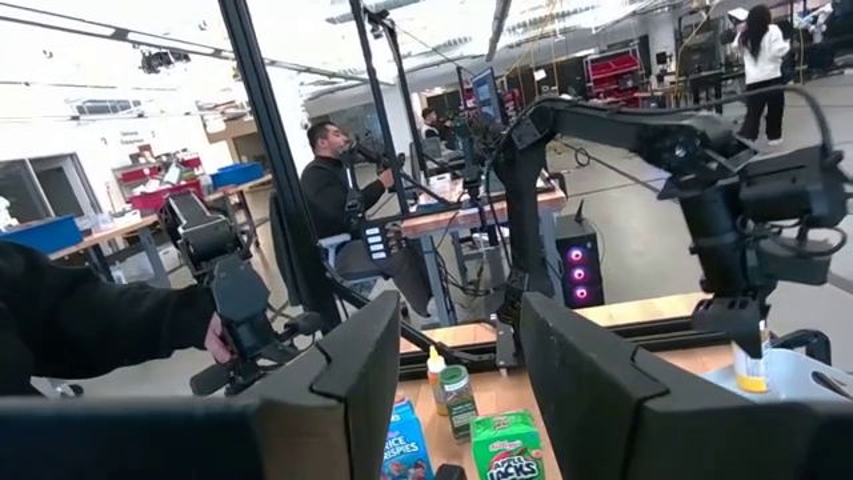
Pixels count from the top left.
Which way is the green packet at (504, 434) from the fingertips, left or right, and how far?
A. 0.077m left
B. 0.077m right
B
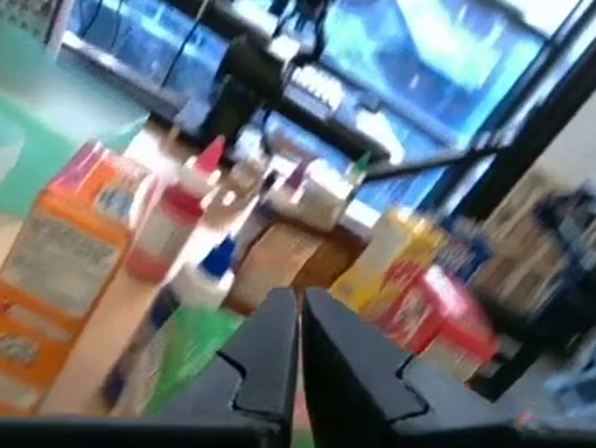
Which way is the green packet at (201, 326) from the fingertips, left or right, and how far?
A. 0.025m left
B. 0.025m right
A
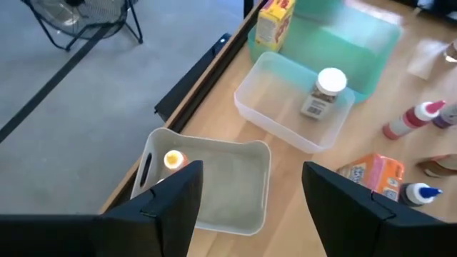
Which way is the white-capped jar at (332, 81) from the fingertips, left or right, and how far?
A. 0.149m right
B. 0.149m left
A
